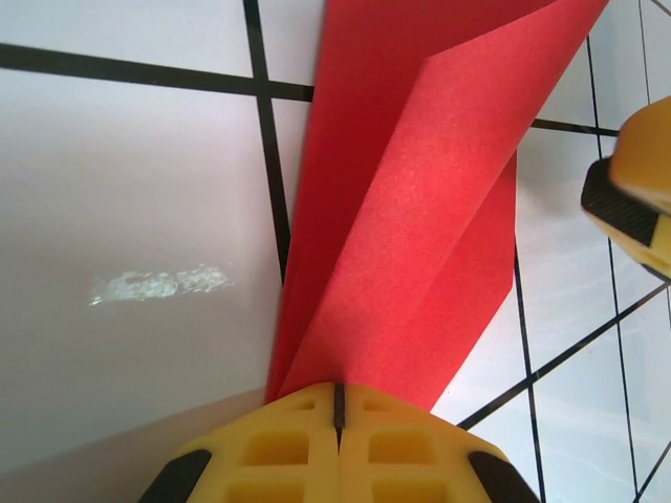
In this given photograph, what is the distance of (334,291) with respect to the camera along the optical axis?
8.7cm

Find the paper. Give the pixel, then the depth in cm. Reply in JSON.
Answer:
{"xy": [419, 189], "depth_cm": 8.9}

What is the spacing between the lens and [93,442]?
68 mm

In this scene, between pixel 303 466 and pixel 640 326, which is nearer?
pixel 303 466

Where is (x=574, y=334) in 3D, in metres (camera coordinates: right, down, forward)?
(0.108, 0.036, 0.185)

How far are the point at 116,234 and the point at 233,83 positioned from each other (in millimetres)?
39

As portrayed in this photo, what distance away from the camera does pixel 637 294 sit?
242mm

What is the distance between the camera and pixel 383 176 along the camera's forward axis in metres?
0.085

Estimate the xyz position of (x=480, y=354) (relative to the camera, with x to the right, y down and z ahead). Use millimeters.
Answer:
(49, 34, 138)

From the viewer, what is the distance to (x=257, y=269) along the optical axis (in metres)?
0.088

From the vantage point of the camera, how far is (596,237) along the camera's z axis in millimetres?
206

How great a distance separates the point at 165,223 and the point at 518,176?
134 mm

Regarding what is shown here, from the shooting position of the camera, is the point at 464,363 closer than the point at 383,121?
No

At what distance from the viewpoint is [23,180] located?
0.209 ft

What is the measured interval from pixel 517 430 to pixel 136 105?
0.157 metres

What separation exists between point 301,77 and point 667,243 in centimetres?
10.8

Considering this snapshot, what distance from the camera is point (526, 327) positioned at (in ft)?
0.519

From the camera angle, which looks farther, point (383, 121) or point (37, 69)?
point (383, 121)
